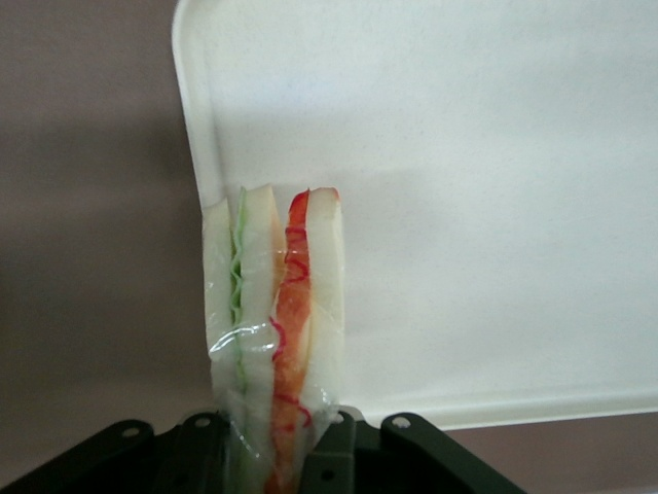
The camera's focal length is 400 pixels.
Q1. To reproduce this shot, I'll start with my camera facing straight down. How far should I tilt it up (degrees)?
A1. 23°

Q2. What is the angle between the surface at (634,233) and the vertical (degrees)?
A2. 90°

